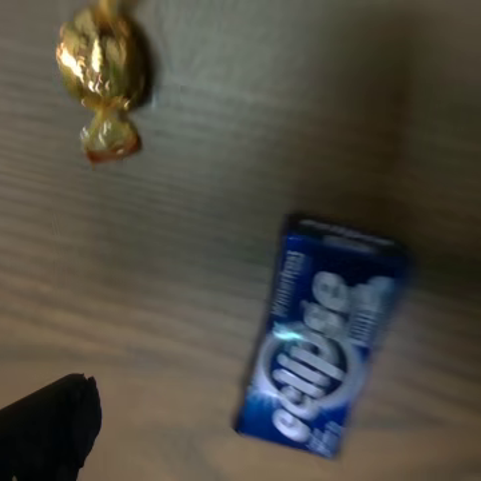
Query: Moving rightward in the image from the gold candy at x=100, y=67, is the gripper heading toward or away from the blue candy pack?
Result: toward
Query: Using only one horizontal arrow key, which one, right or left, walks a crosshair from the gold candy at x=100, y=67 onto the blue candy pack?
Result: right
Query: Trimming the image upward from its lower edge, which of the blue candy pack or the gold candy at x=100, y=67 is the last to be trimmed off?
Result: the gold candy
